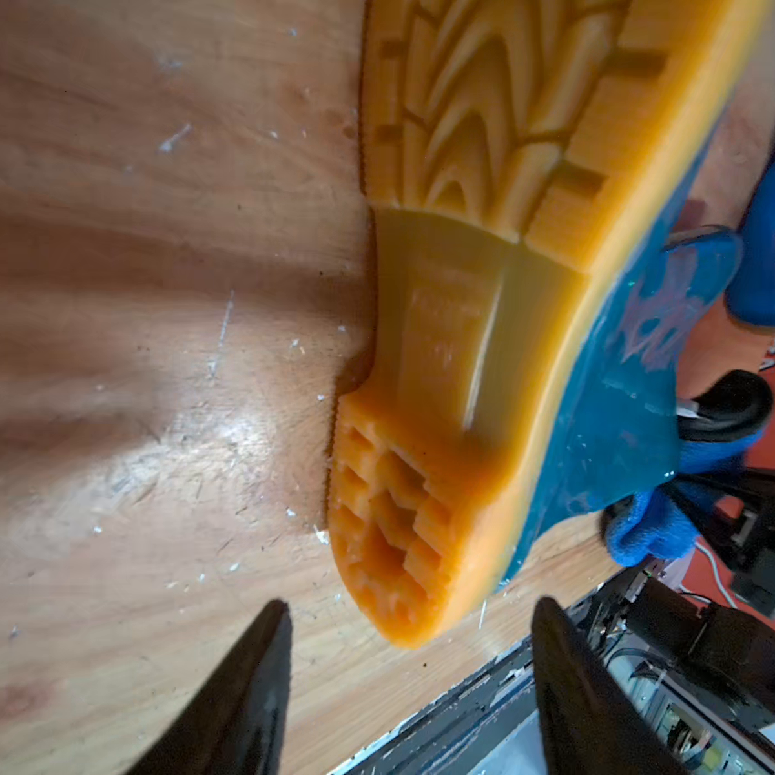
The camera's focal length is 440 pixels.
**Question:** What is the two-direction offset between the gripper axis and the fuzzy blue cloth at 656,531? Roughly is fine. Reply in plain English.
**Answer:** Go 8 in to the right and 7 in down.

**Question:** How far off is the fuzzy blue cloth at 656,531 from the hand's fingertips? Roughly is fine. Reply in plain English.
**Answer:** Estimated at 13 in.

